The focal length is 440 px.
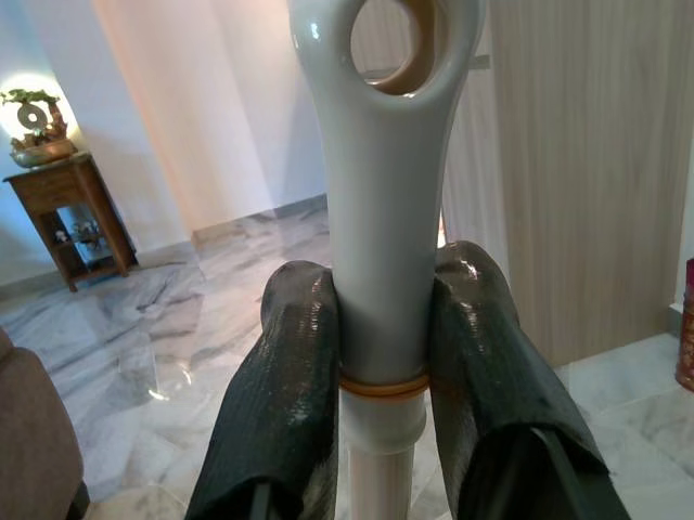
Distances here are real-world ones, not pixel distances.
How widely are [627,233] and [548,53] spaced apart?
450mm

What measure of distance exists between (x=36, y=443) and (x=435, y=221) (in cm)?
104.2

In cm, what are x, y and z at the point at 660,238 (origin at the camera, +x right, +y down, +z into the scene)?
(71.5, -4.7, 101.3)

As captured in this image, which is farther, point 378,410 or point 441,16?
point 378,410

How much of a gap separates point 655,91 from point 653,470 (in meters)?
0.732

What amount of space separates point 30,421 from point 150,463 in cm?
35.6

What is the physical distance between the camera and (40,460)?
0.848m

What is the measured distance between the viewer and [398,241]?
0.249ft

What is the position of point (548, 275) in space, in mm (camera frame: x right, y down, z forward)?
(443, 37, 991)

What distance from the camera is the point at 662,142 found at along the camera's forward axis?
91.5cm

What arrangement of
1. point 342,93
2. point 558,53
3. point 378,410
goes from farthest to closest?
point 558,53
point 378,410
point 342,93

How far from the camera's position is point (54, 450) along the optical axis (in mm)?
897

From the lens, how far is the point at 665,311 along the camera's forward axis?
1103mm

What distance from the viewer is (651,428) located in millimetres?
899

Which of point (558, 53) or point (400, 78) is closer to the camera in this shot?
point (400, 78)

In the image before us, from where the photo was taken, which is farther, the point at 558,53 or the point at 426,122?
the point at 558,53

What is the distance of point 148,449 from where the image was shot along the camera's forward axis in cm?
115.1

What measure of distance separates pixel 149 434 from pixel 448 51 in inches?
53.84

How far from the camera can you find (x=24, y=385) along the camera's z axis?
33.04 inches

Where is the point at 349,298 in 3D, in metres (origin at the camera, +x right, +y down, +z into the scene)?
(0.000, 0.007, 0.081)

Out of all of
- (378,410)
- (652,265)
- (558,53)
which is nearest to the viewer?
(378,410)

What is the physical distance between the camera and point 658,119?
2.934ft
